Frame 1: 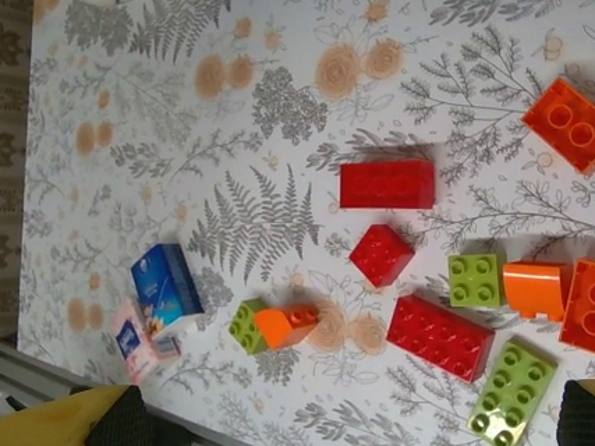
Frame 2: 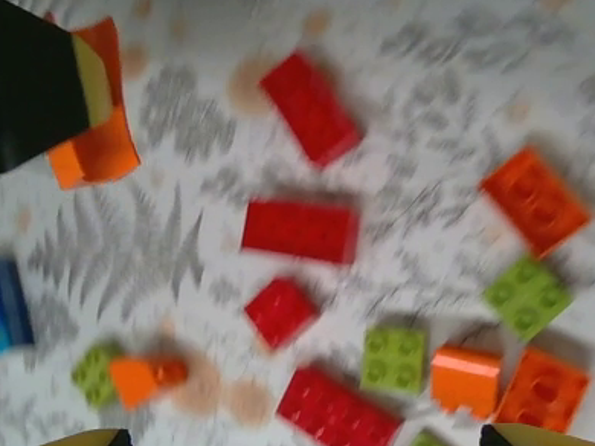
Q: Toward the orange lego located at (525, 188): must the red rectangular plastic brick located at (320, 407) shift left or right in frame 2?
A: right
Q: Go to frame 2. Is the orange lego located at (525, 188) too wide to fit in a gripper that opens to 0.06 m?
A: no
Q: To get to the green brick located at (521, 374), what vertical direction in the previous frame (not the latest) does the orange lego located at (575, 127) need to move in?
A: down
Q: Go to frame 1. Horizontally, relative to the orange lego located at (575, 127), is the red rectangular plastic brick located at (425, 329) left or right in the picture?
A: left
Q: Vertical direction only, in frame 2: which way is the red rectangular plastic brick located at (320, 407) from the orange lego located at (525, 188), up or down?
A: down
